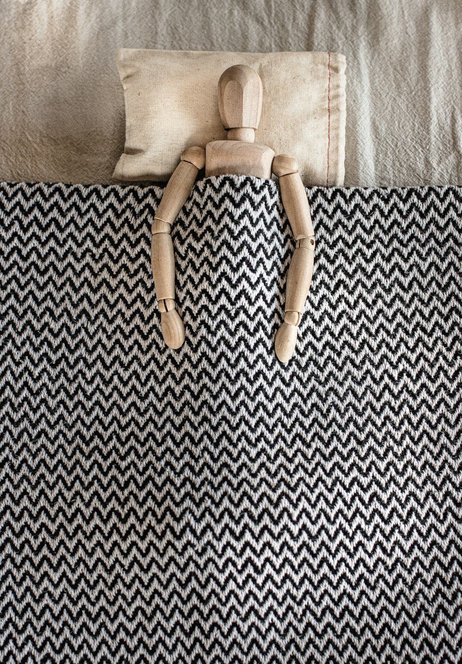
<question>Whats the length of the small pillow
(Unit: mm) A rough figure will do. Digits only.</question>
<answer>147</answer>
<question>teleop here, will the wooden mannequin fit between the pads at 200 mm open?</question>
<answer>yes</answer>
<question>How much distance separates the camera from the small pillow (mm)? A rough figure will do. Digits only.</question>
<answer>550</answer>
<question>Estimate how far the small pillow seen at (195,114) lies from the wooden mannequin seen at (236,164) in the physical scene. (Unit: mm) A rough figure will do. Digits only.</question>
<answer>59</answer>
